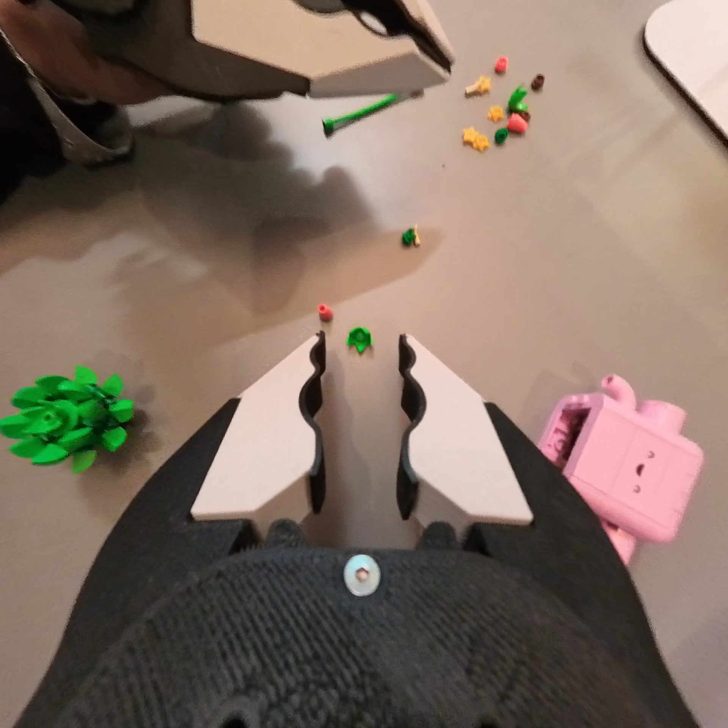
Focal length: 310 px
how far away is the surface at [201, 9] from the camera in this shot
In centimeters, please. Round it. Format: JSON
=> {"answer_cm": 10}
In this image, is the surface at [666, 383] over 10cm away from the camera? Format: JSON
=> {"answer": true}
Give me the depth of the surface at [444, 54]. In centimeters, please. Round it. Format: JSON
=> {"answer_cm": 13}
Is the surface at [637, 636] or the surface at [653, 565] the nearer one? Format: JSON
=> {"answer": "surface at [637, 636]"}
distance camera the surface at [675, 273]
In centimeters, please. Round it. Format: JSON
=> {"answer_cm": 18}
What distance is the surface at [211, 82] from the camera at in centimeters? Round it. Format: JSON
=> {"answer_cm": 11}
